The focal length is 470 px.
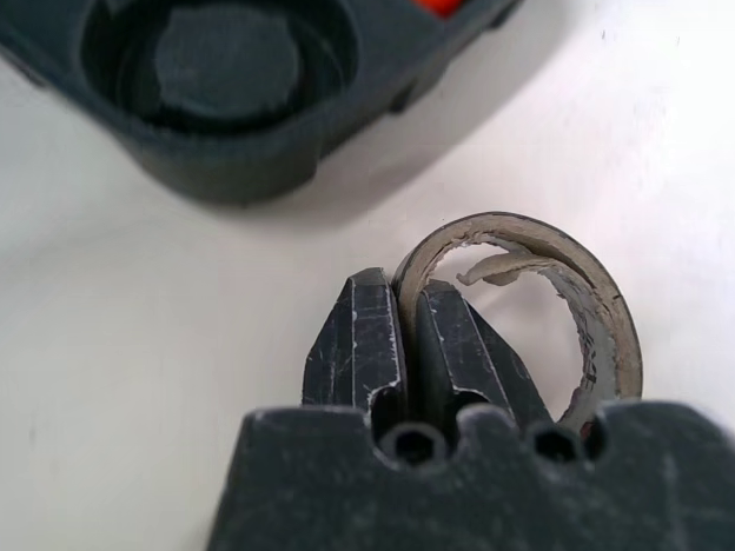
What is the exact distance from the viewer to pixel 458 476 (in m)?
0.052

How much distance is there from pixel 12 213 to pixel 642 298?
145 millimetres

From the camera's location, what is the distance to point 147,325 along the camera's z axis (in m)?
0.099

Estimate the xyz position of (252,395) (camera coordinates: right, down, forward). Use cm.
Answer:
(-2.3, 2.4, 9.3)

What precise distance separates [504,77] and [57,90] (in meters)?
0.110

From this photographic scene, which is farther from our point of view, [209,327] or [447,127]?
[447,127]

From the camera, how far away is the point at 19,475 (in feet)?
0.288

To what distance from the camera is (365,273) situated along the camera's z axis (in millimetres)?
102

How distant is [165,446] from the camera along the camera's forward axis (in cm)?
9.2

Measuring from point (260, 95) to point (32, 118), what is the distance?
0.184 ft

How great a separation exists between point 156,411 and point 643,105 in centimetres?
15.2

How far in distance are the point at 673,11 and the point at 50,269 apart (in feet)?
0.631

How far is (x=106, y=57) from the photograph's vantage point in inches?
3.85

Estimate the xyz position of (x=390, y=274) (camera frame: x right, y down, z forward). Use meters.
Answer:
(0.005, 0.000, 0.106)

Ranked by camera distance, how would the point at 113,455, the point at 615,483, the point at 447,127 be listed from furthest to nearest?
the point at 447,127
the point at 113,455
the point at 615,483

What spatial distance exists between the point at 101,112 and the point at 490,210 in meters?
0.087

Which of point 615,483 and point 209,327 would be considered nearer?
point 615,483

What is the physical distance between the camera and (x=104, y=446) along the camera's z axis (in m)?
0.091

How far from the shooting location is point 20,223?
0.102 m

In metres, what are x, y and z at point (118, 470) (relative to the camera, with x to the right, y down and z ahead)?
(-0.049, 0.038, 0.090)

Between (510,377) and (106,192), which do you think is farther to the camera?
(106,192)

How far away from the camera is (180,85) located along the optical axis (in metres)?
0.100

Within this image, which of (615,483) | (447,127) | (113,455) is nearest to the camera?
(615,483)
